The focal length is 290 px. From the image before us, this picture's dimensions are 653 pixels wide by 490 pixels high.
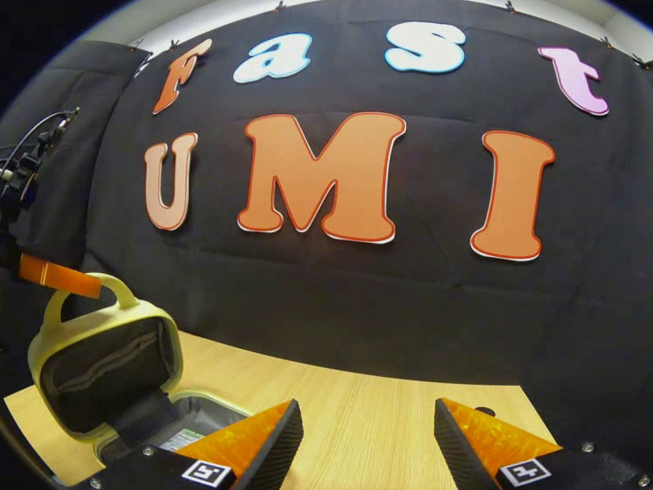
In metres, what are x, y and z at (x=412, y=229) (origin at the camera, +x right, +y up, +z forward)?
(0.166, 0.038, 0.535)

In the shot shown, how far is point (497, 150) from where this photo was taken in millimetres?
461

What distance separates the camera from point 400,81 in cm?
50.2

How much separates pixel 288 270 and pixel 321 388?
312mm

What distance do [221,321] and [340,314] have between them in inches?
13.39

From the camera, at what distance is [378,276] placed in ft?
1.871

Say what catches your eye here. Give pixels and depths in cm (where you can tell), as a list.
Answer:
- small pale yellow suitcase [102, 369]
- wooden table [363, 448]: 36.2 cm

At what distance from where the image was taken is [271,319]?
666 mm

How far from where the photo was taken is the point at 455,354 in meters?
0.545

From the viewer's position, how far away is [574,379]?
436mm

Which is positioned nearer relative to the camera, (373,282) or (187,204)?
(373,282)

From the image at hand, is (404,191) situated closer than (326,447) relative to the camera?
No

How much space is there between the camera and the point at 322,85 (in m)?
0.553

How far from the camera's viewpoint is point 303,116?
1.873 feet

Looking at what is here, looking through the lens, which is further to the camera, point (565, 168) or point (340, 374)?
point (340, 374)

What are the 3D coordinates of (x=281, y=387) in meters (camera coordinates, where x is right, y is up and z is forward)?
(-0.113, -0.353, 0.558)

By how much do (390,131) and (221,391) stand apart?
70.8 cm

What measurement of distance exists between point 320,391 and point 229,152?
25.96 inches
